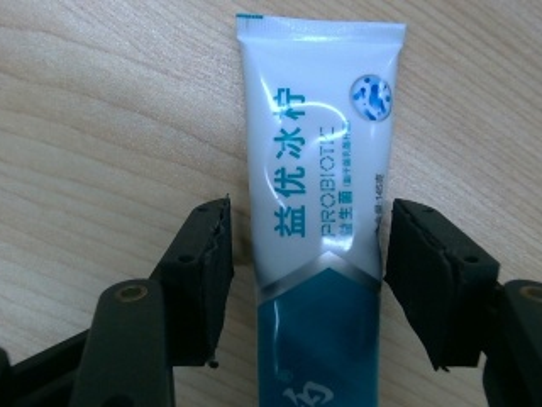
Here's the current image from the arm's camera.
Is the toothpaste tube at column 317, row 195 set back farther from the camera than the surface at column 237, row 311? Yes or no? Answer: no
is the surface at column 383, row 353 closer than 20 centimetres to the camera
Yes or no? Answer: yes
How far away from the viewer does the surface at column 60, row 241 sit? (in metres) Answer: Around 0.111 metres.
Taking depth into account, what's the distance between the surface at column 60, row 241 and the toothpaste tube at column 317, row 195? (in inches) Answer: Approximately 3.1 inches.
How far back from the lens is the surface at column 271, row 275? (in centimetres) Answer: Estimated at 8.2 centimetres.
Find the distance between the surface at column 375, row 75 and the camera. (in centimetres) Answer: Depth: 9.6 centimetres.
